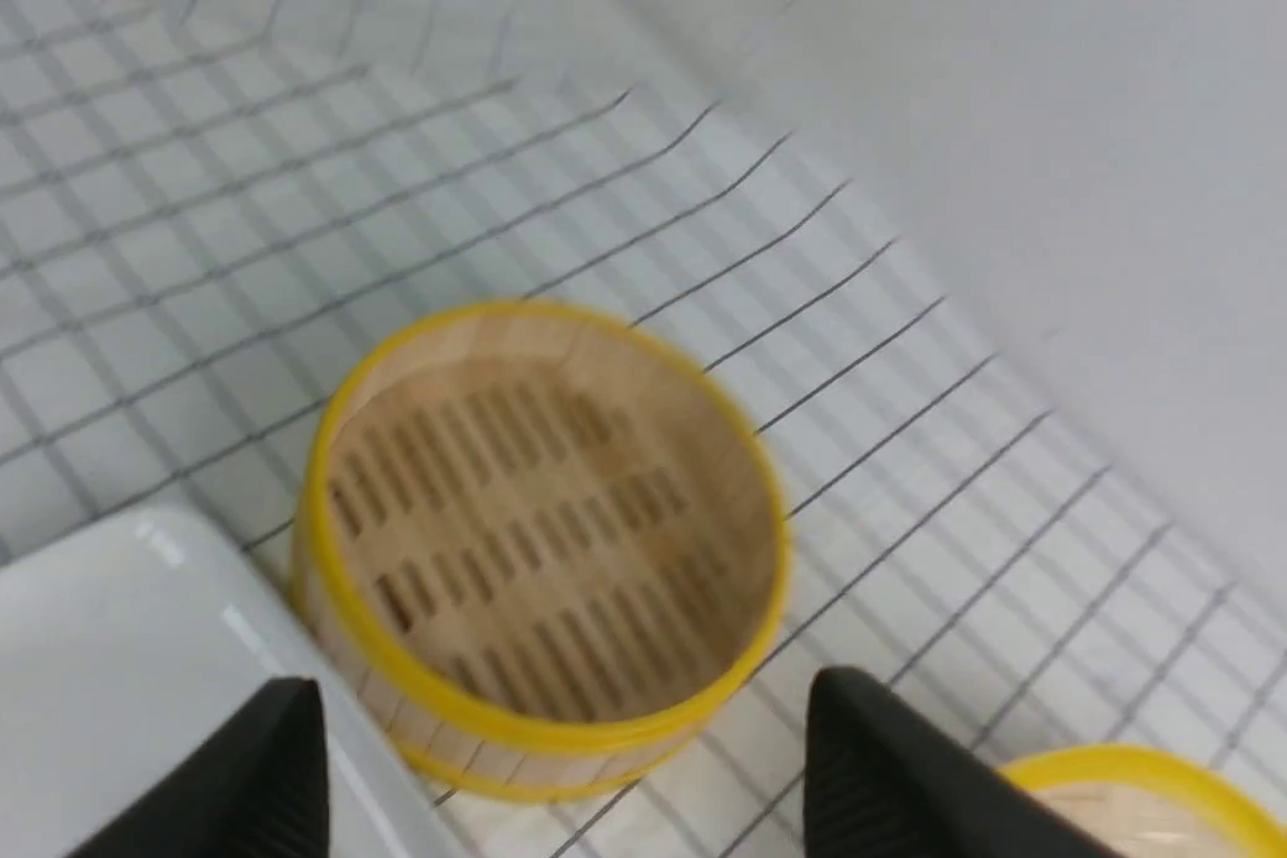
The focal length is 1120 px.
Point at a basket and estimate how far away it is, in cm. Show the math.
Location: (542, 554)
Edge pixels: (388, 341), (689, 738)
Size in pixels = sqrt((689 - 388)^2 + (738 - 341)^2) = 498 px
Real size ≈ 22.1 cm
Distance = focal length * real size / size in pixels = 1120 * 22.1 / 498 = 49.7 cm
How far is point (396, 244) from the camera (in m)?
0.639
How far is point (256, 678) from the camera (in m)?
0.470
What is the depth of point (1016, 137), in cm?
64.5
